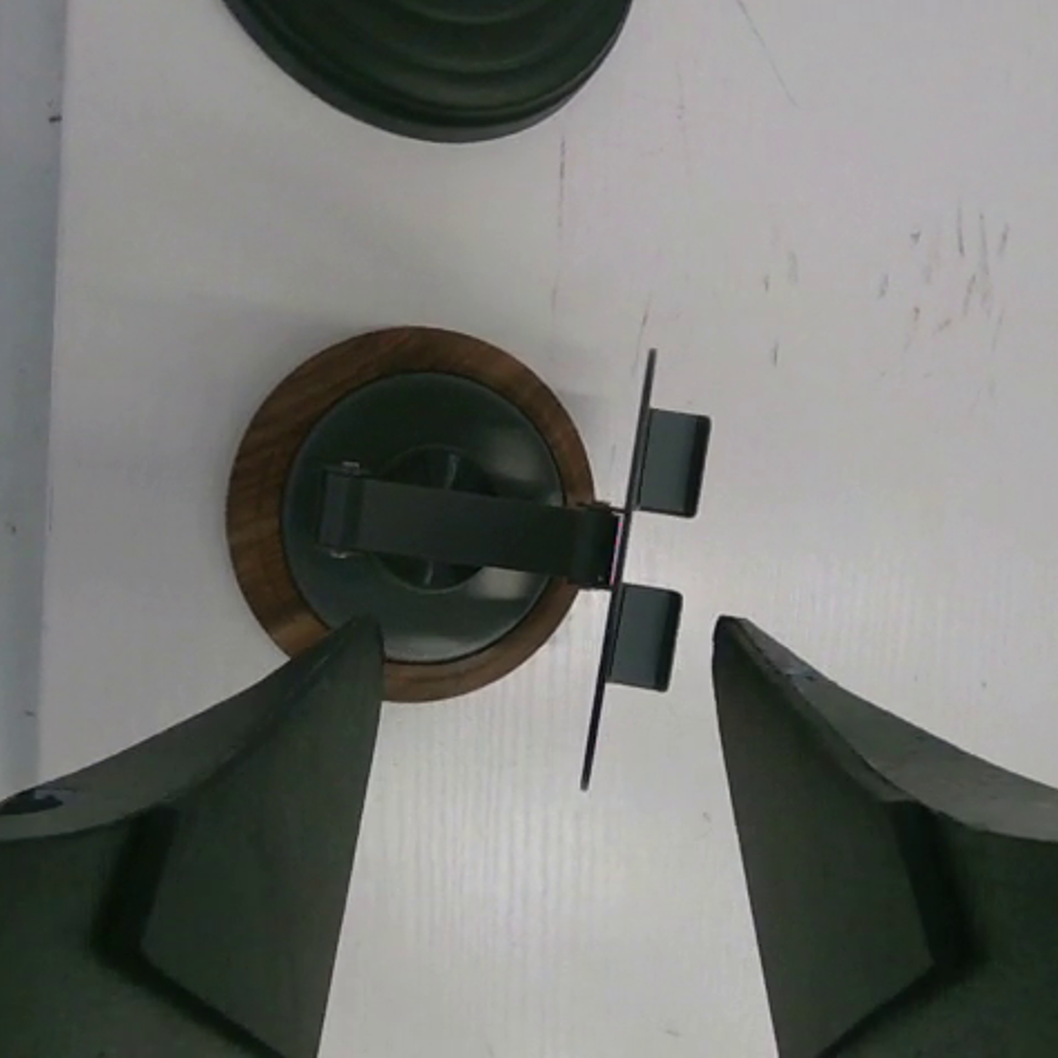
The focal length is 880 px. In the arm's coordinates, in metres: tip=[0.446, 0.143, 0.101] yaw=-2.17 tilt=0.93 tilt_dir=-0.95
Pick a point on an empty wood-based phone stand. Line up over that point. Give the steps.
Empty wood-based phone stand: at (422, 514)
Spot straight below the gripper: (423, 597)
Error right in the picture ≈ -0.007 m
Error up in the picture ≈ 0.021 m
Picture right, in the arm's axes = (cos(yaw), sin(yaw)) = (cos(-2.17), sin(-2.17)) = (-0.564, -0.826)
Picture up, in the arm's axes = (-sin(yaw), cos(yaw)) = (0.826, -0.564)
Move = error right × picture right + error up × picture up = -0.007 × (-0.564, -0.826) + 0.021 × (0.826, -0.564) = (0.021, -0.006) m
Goal = tip + move = (0.446, 0.143) + (0.021, -0.006) = (0.467, 0.137) m
Length of the move = √(0.021² + (-0.006)²) = 0.022 m
Lined up before the move (within 0.02 m)? 0.022 ≥ 0.02, so no
